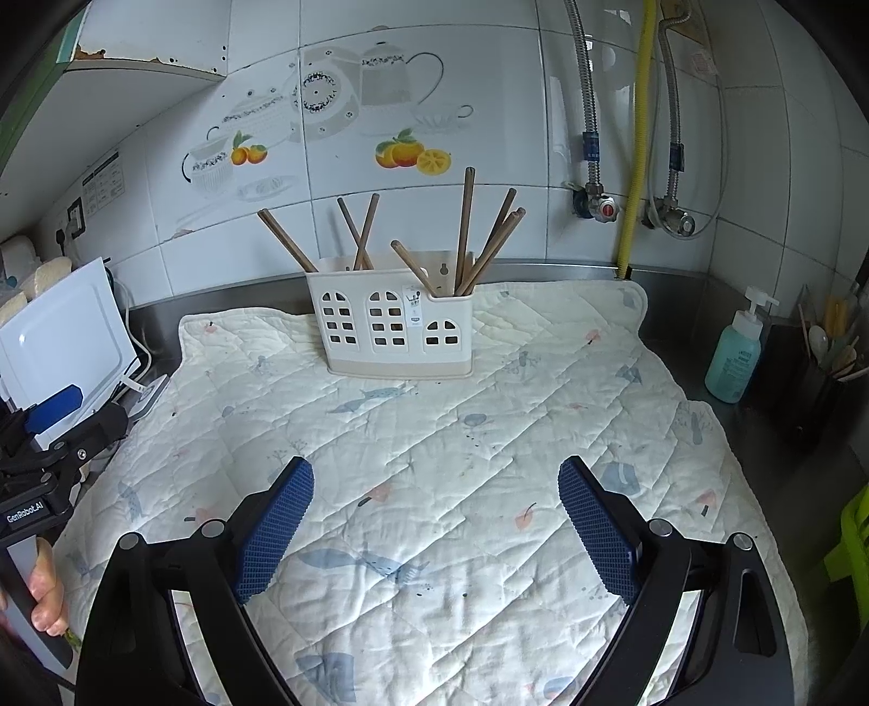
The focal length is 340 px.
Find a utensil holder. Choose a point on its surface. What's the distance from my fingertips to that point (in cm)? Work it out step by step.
Where the fingertips would meet: pixel (435, 461), depth ≈ 12.9 cm
Utensil holder: pixel (381, 325), depth ≈ 37.9 cm
Forward = object depth - fingertip depth = 37.9 - 12.9 = 25.0 cm
Right of the fingertips ≈ -6.0 cm
Down from the fingertips ≈ -8.8 cm
Total distance = sqrt(forward^2 + right^2 + down^2) = sqrt(25.0^2 + (-6.0)^2 + (-8.8)^2) = 27.2 cm
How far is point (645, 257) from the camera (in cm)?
42.8
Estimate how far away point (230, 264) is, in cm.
45.9
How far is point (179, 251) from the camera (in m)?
0.439
